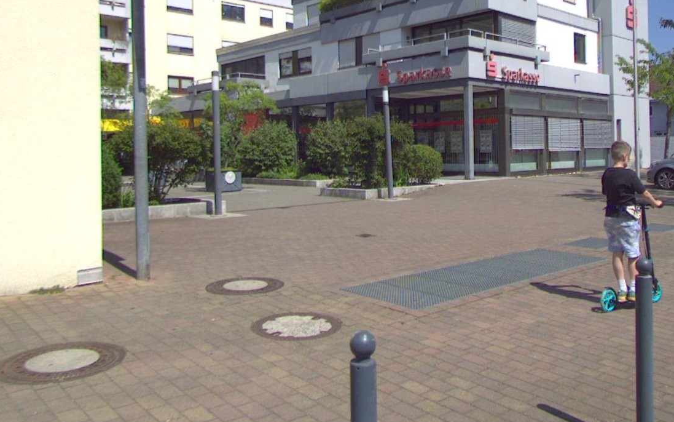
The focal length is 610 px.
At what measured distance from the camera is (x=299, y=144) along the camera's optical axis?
28360mm

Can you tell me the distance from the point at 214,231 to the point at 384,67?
1506cm

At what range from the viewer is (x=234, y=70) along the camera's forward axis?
3737 centimetres

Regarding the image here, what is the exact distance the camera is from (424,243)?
8.78 m

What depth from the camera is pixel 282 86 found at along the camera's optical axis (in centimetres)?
3211

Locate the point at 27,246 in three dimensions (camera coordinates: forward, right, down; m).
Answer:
(5.97, -2.91, 0.31)

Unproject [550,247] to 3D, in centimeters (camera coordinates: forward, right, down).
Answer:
(839, 295, 48)

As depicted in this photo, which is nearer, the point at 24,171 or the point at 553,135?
the point at 24,171

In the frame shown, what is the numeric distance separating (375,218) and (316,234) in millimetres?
2282

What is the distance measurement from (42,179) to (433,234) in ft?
18.8

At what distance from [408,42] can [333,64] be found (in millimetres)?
4537

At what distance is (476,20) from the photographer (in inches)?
1009

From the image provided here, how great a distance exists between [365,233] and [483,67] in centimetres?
1332

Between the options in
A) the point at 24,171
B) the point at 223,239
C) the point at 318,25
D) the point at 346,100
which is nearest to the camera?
the point at 24,171

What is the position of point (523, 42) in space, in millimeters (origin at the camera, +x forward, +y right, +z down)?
(23875, 7570, -6524)

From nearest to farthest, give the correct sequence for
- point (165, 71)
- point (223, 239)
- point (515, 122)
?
point (223, 239) → point (515, 122) → point (165, 71)

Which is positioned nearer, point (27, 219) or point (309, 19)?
point (27, 219)

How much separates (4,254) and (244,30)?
132 feet

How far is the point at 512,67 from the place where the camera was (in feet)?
73.3

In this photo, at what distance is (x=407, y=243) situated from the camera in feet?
28.7

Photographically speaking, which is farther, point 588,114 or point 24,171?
point 588,114

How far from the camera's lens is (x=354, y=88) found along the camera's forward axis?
25.1 metres

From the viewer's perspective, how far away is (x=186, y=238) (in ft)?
31.0
